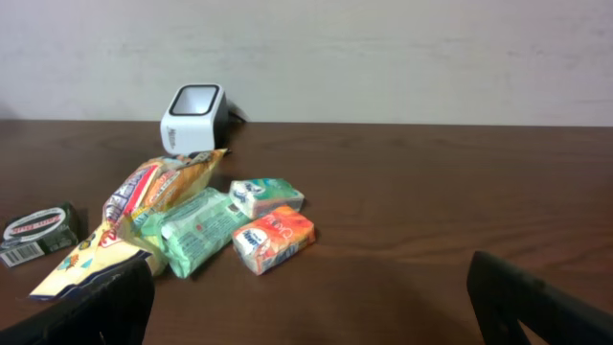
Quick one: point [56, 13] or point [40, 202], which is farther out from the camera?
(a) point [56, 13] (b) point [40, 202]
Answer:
(a)
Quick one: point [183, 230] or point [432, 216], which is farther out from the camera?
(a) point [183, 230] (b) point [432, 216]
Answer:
(b)
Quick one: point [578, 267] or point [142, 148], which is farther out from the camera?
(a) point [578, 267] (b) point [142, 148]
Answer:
(b)
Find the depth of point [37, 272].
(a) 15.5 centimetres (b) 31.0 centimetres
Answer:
(b)
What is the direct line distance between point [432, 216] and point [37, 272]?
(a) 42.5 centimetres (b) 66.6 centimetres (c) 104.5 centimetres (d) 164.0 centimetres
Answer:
(a)
